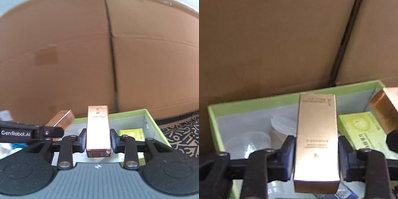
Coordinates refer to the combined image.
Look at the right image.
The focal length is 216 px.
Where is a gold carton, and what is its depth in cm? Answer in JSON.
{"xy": [317, 138], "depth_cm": 14.1}
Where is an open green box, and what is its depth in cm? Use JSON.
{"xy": [213, 121], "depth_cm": 21.5}
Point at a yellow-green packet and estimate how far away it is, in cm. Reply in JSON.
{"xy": [361, 129], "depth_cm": 34.1}
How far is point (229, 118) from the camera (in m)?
0.252
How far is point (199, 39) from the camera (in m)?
0.187
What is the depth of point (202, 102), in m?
0.231
